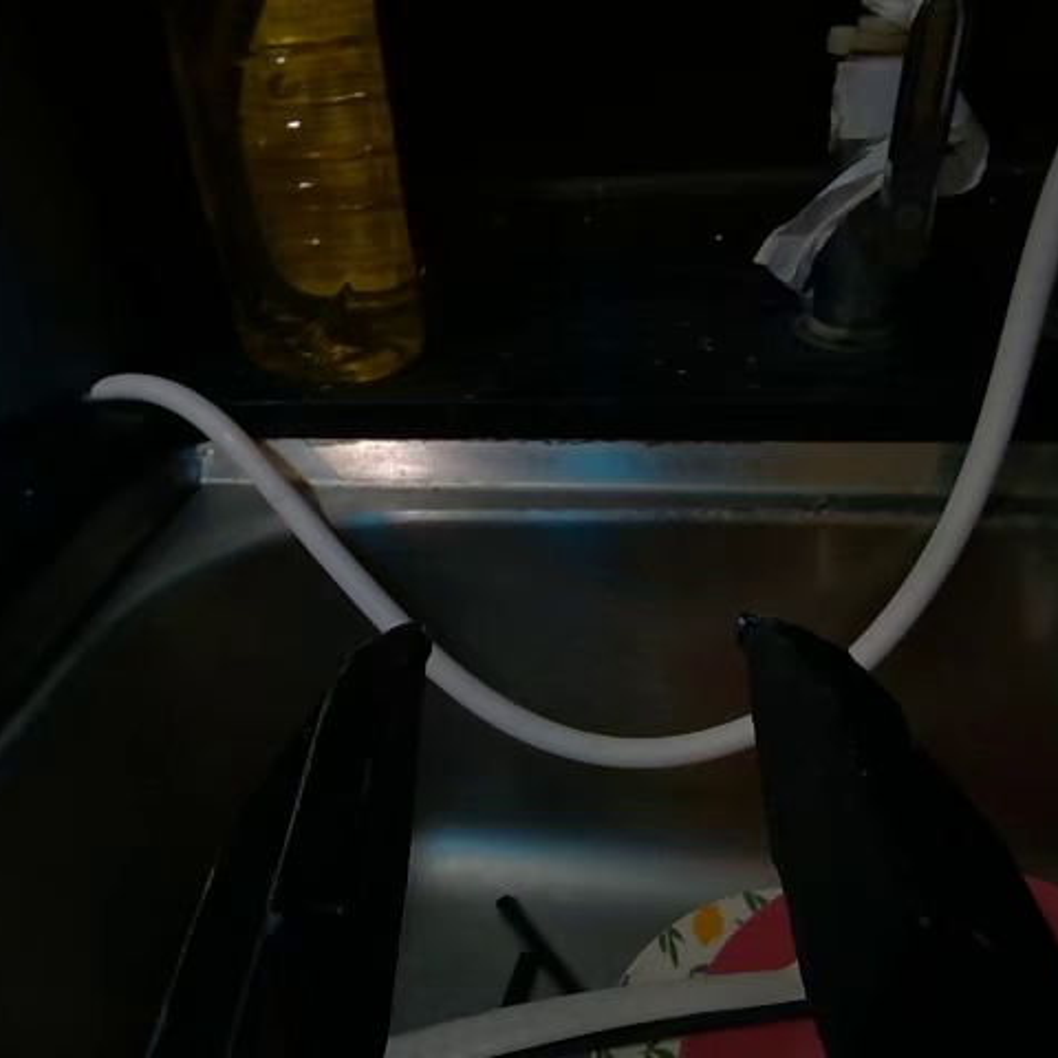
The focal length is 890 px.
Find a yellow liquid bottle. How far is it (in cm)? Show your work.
Position in the image: (329, 314)
Endpoints: (246, 191), (402, 189)
Apparent size = √((402 − 246)² + (191 − 189)²) = 156 px
Physical size ≈ 5.9 cm
Distance from the camera = focal length × physical size ÷ apparent size = 890 × 5.9 ÷ 156 = 33.7 cm
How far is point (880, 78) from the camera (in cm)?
26.3
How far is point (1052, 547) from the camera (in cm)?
27.9
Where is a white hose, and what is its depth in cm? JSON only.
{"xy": [1050, 247], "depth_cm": 24.5}
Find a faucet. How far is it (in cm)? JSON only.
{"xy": [869, 263], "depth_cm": 28.5}
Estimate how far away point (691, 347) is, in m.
0.332
